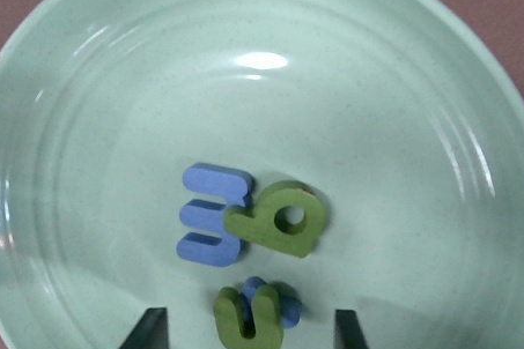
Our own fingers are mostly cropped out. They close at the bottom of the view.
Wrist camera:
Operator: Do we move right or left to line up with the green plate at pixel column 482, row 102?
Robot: right
